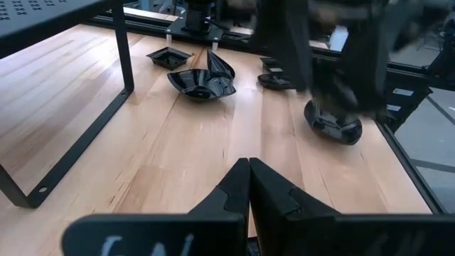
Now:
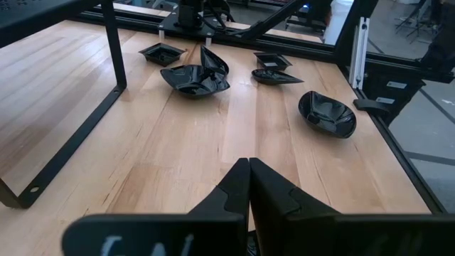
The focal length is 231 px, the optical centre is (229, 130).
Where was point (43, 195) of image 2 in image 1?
[50, 196]
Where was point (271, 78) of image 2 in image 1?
[276, 83]
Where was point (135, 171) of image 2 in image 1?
[141, 174]
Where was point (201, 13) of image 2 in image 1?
[208, 18]
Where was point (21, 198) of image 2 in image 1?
[30, 198]
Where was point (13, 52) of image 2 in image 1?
[25, 54]
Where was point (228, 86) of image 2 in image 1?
[234, 91]
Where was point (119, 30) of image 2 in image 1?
[128, 33]
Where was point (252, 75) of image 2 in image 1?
[257, 80]
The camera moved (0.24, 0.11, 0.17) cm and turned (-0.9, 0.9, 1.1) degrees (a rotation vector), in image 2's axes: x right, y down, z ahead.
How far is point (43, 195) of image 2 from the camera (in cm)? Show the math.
In image 1: (50, 196)
Lens distortion: small
Corrected for the turn = (50, 196) rotated by (0.9, -0.9, -1.1) degrees = (46, 196)
Parallax in x = 46 - 43 = 3 px, too small to triangulate
Depth by eye ≈ 21.0 cm
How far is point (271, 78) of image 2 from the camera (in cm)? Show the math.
In image 1: (276, 83)
Lens distortion: small
Corrected for the turn = (276, 83) rotated by (0.9, -0.9, -1.1) degrees = (271, 78)
Parallax in x = 271 - 271 = 0 px, too small to triangulate
Depth by eye ≈ 42.1 cm
